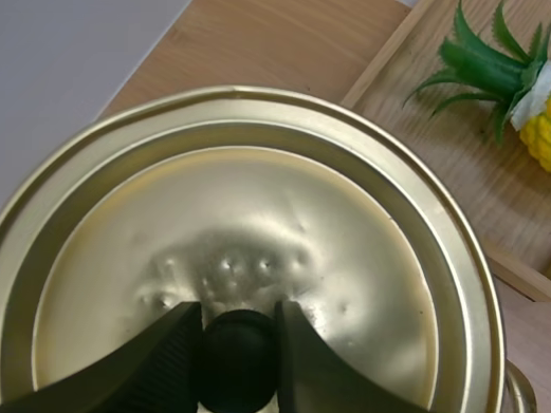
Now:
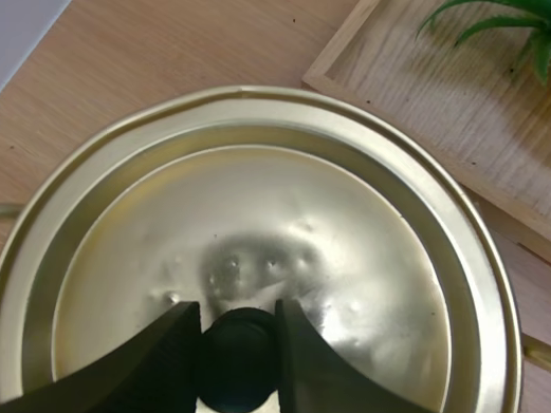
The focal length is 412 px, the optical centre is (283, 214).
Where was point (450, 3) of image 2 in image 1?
[428, 82]
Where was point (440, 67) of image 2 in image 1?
[425, 128]
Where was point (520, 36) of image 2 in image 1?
[488, 106]
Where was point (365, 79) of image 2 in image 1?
hidden
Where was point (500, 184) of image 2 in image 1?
[473, 223]
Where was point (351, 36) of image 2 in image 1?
[352, 105]
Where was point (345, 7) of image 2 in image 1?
[349, 79]
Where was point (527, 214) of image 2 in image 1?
[491, 248]
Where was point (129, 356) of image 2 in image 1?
on the gripper
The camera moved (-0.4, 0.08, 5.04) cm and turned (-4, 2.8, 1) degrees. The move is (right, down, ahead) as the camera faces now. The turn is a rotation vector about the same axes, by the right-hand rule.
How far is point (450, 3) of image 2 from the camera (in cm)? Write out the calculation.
Same point in image 1: (428, 82)
Lens distortion: small
Without the rotation = (428, 82) rotated by (4, -2.8, -1) degrees = (406, 50)
Parallax in y = 50 - 3 = 47 px
Pixels from centre = 50 - 214 = -164 px
Depth = (focal length * move down - pixels from centre * move ahead) / parallax = (412 * 0.08 - (-164) * 5.04) / 47 = (32.96 - (-826.56)) / 47 = 859.52 / 47 = 18.3 cm
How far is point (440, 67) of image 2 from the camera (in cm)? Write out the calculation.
Same point in image 1: (425, 128)
Lens distortion: small
Without the rotation = (425, 128) rotated by (4, -2.8, -1) degrees = (403, 97)
Parallax in x = 403 - 440 = -37 px
Pixels from centre = 403 - 283 = 120 px
Depth = (focal length * move right - pixels from centre * move ahead) / parallax = (412 * (-0.4) - 120 * 5.04) / (-37) = (-164.8 - 604.8) / (-37) = -769.6 / (-37) = 20.8 cm
